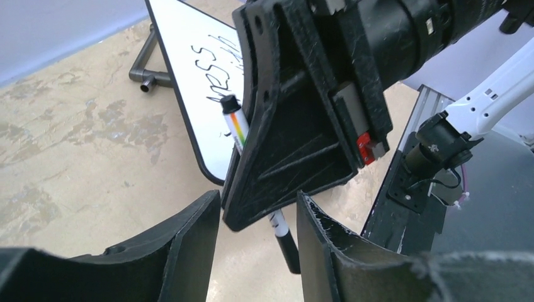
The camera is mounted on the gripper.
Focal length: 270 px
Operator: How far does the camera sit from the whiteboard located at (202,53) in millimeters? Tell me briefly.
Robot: The camera is 436 millimetres from the whiteboard located at (202,53).
